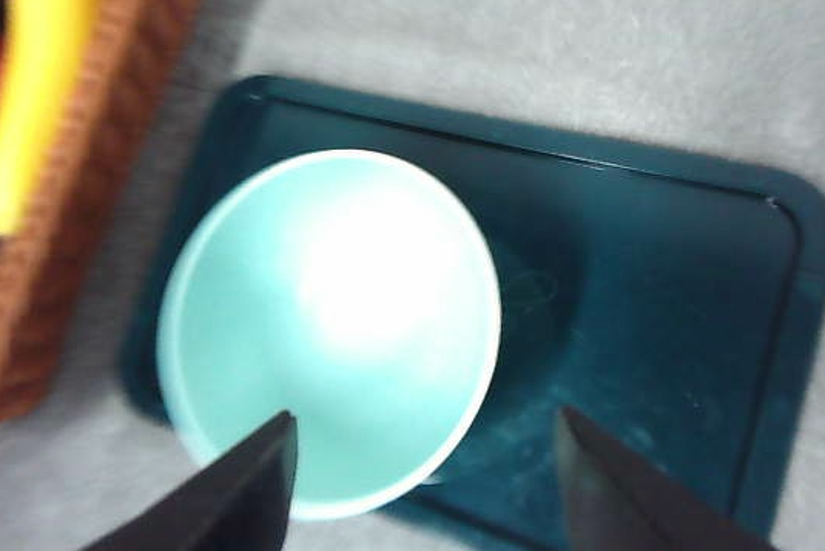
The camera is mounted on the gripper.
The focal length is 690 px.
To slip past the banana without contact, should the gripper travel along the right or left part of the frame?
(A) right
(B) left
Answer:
A
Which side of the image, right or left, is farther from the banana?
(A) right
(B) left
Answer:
A
